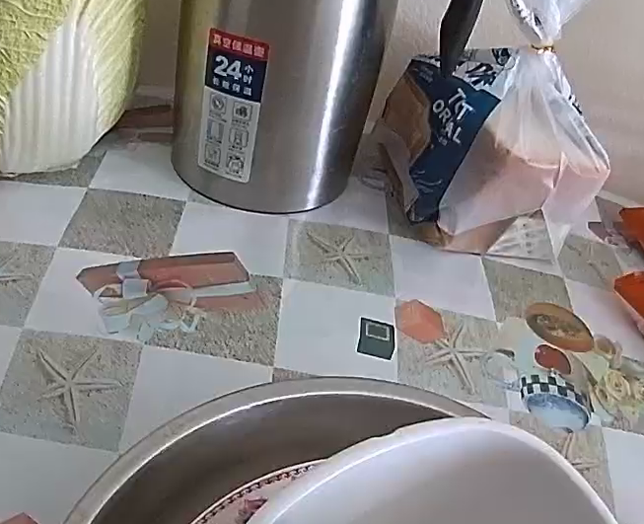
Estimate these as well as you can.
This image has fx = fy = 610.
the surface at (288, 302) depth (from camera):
335 mm
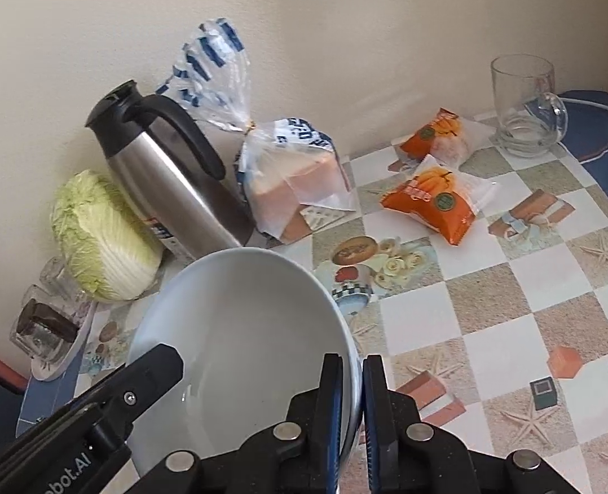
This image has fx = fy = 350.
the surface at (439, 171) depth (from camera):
343 mm
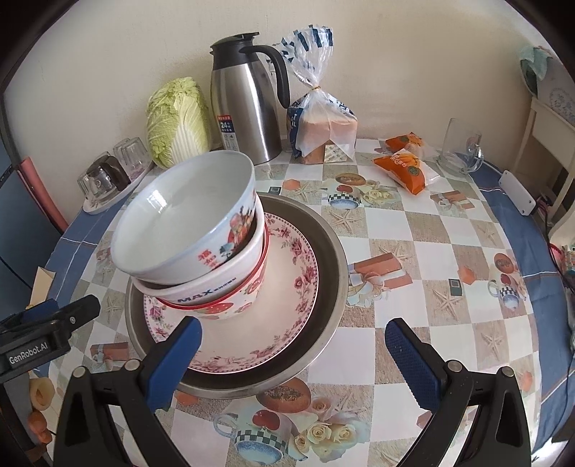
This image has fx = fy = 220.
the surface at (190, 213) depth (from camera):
153 mm
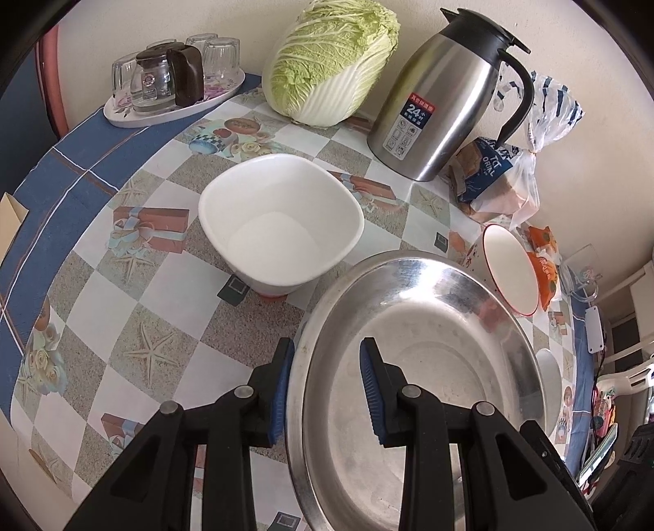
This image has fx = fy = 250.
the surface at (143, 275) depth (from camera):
176 mm
